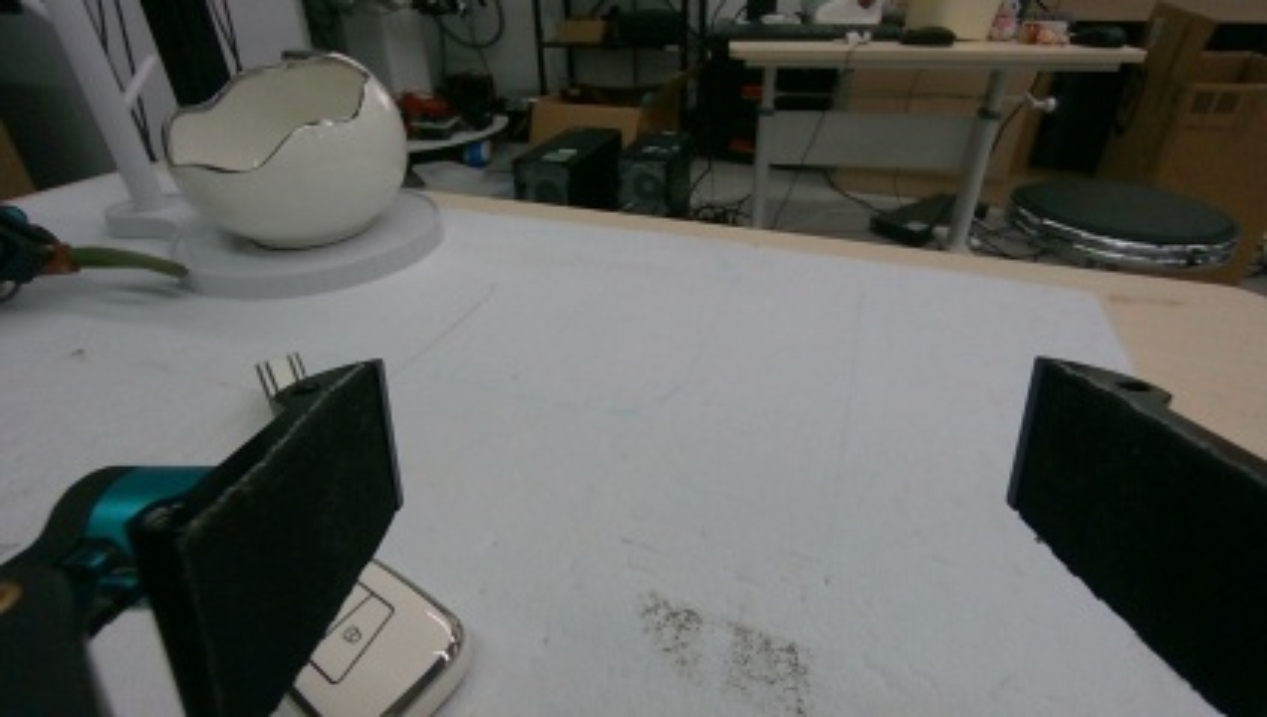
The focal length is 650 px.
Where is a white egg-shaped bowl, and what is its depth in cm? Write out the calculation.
Location: (288, 156)
Opposite edges: (177, 187), (402, 127)
Apparent size = √((402 − 177)² + (187 − 127)²) = 233 px
Physical size ≈ 12.9 cm
Distance from the camera = focal length × physical size / apparent size = 650 × 12.9 / 233 = 36.0 cm
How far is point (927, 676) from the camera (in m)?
0.174
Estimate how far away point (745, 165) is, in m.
2.675
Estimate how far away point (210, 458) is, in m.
0.254
